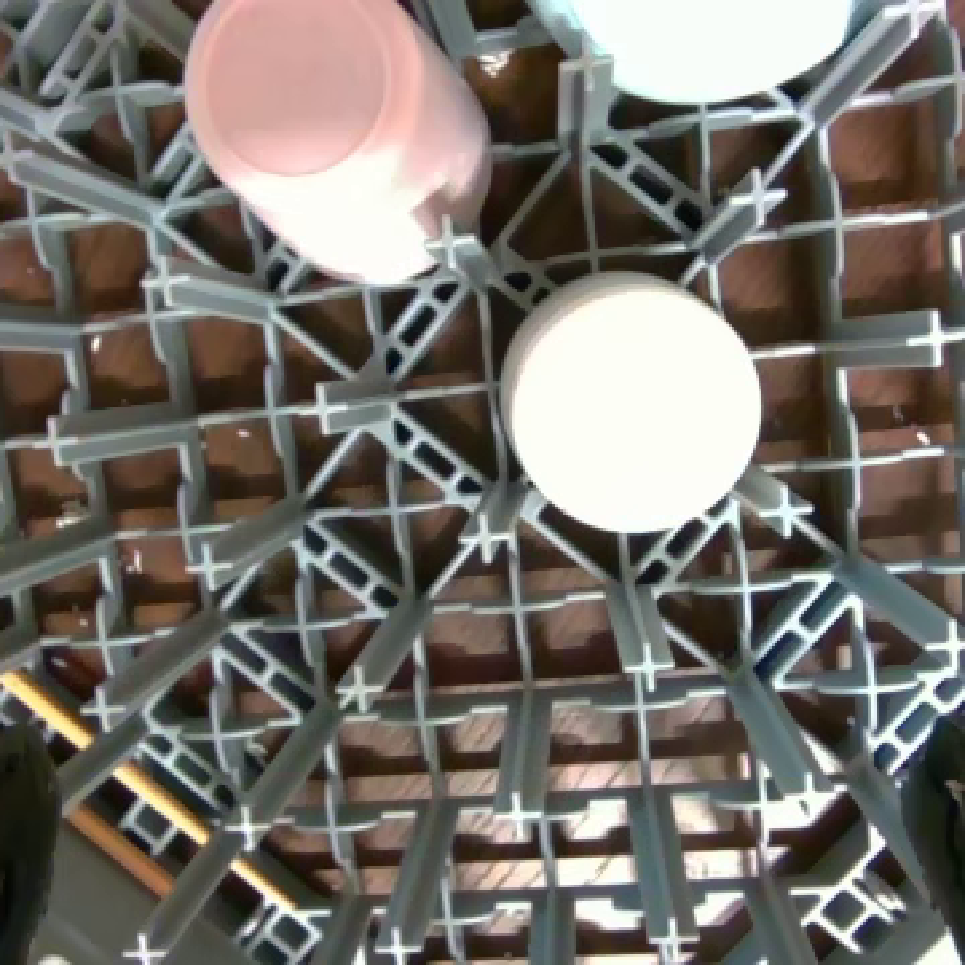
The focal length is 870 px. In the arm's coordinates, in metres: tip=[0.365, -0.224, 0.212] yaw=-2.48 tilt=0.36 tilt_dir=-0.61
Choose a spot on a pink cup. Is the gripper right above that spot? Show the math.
Pink cup: at (336, 121)
Going straight down, the gripper lands at: (539, 528)
Gap right in the picture ≈ -0.042 m
Gap up in the picture ≈ 0.106 m
Picture right, in the arm's axes = (cos(yaw), sin(yaw)) = (cos(-2.48), sin(-2.48)) = (-0.789, -0.614)
Picture up, in the arm's axes = (-sin(yaw), cos(yaw)) = (0.614, -0.789)
Move = gap right * picture right + gap up * picture up = -0.042 * (-0.789, -0.614) + 0.106 * (0.614, -0.789) = (0.098, -0.058) m
Goal = tip + move = (0.365, -0.224) + (0.098, -0.058) = (0.463, -0.282) m
Length of the move = sqrt(0.098^2 + (-0.058)^2) = 0.114 m
Lined up (within 0.02 m)? 0.114 >= 0.02, so no
